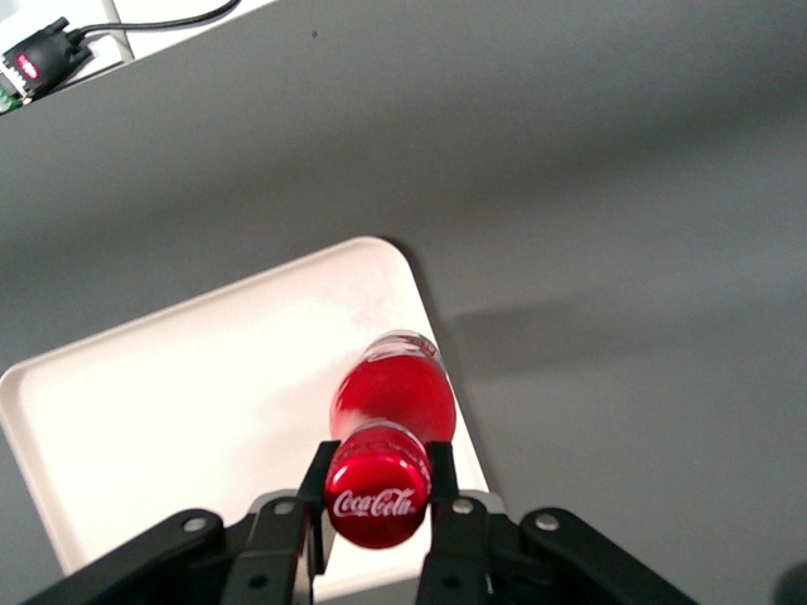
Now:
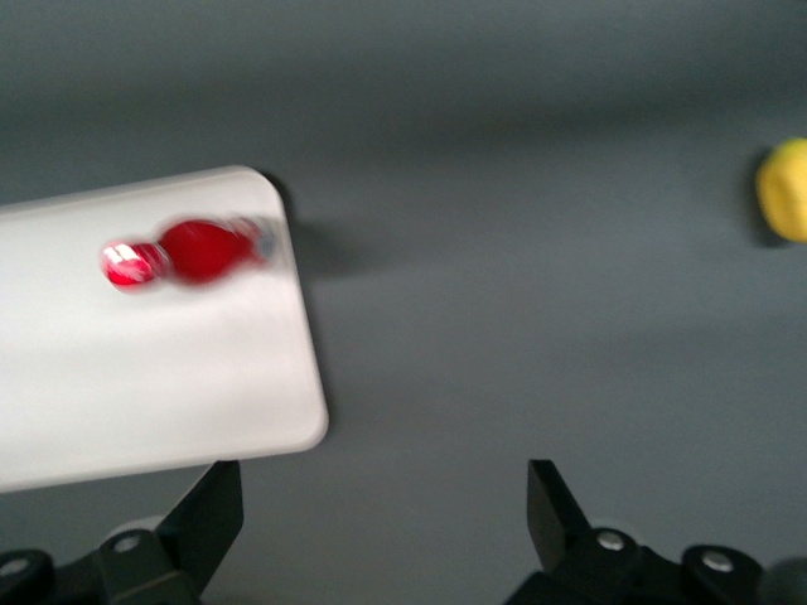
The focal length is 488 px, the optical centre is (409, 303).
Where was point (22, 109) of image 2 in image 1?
[116, 220]
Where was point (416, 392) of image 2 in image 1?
[606, 469]
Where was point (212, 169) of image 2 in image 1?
[325, 246]
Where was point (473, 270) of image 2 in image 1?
[654, 308]
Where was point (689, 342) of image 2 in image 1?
out of view
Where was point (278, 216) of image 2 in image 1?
[408, 285]
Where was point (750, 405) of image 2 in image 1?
out of view
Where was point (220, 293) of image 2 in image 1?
hidden
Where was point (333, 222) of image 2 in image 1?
[474, 281]
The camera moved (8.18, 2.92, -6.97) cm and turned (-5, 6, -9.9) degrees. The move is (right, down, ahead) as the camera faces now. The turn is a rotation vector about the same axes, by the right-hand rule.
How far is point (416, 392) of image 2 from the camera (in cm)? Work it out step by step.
In image 1: (606, 469)
Lens distortion: small
Corrected for the turn = (606, 469) rotated by (5, -6, 9.9) degrees = (519, 443)
Disparity in x = 519 - 416 = 103 px
Pixels from centre = 519 - 409 = 110 px
Depth = (focal length · move right - pixels from centre · move ahead) / disparity = (488 · 8.18 - 110 · (-6.97)) / 103 = (3991.84 - (-766.7)) / 103 = 4758.54 / 103 = 46.2 cm
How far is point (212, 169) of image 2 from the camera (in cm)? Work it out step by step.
In image 1: (325, 246)
Lens distortion: small
Corrected for the turn = (325, 246) rotated by (5, -6, 9.9) degrees = (285, 182)
Disparity in x = 285 - 212 = 73 px
Pixels from centre = 285 - 409 = -124 px
Depth = (focal length · move right - pixels from centre · move ahead) / disparity = (488 · 8.18 - (-124) · (-6.97)) / 73 = (3991.84 - 864.28) / 73 = 3127.56 / 73 = 42.8 cm
